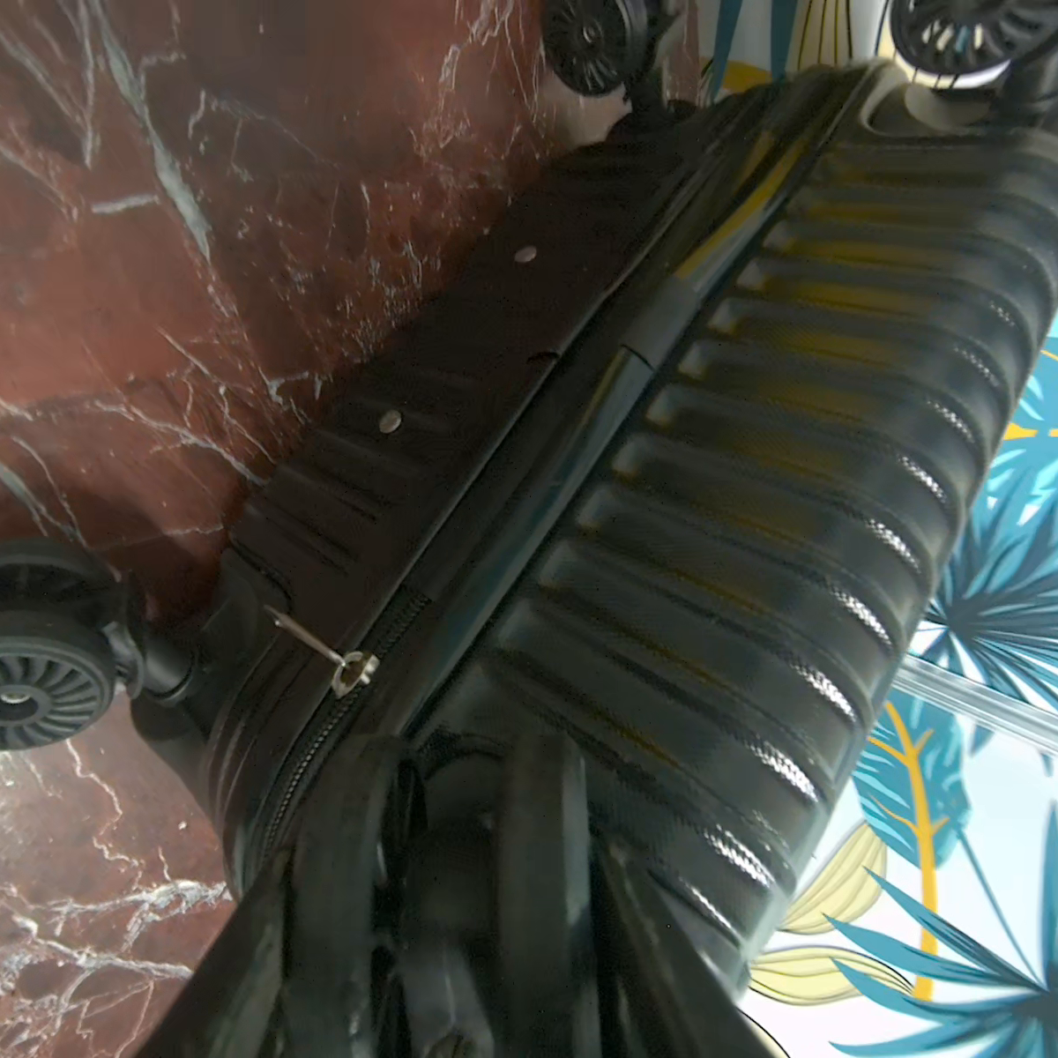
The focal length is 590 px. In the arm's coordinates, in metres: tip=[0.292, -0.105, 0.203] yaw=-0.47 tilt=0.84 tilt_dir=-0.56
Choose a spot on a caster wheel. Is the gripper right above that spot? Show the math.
Caster wheel: at (10, 575)
Where the gripper would land: (42, 488)
Offset right in the picture ~ -0.020 m
Offset up in the picture ~ -0.014 m
Picture right, in the arm's axes = (cos(yaw), sin(yaw)) = (cos(-0.47), sin(-0.47)) = (0.892, -0.453)
Picture up, in the arm's axes = (-sin(yaw), cos(yaw)) = (0.453, 0.892)
Move = offset right * picture right + offset up * picture up = -0.020 * (0.892, -0.453) + (-0.014) * (0.453, 0.892) = (-0.024, -0.003) m
Target = tip + move = (0.292, -0.105) + (-0.024, -0.003) = (0.268, -0.108) m
Distance to move = sqrt((-0.024)**2 + (-0.003)**2) = 0.024 m
Lined up (within 0.02 m)? 0.024 >= 0.02, so no
